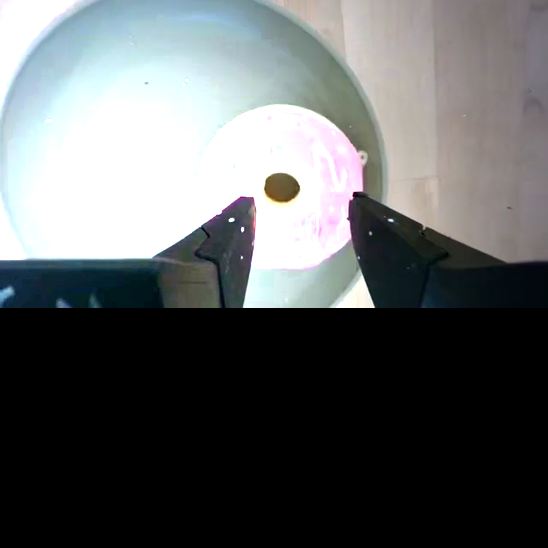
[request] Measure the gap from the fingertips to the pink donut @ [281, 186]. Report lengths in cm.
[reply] ~2.6 cm
